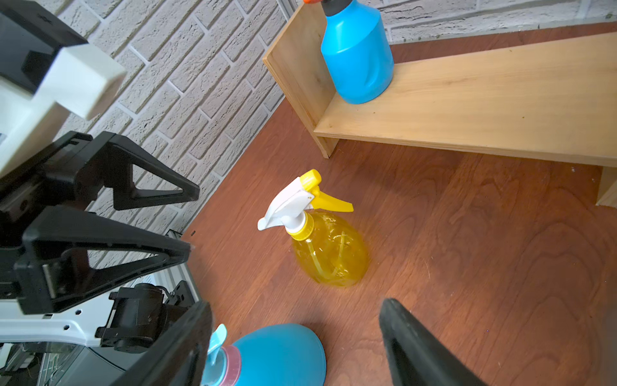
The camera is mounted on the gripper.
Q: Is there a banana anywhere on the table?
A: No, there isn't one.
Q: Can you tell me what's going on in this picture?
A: A robot's black gripper fingers are seen over a reddish-brown wooden surface with a yellow spray bottle, a blue bottle lying near the bottom edge, and another blue bottle on a light-wood shelf, with white brick-patterned walls behind.
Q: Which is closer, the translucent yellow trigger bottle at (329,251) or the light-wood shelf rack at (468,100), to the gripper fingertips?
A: The translucent yellow trigger bottle.
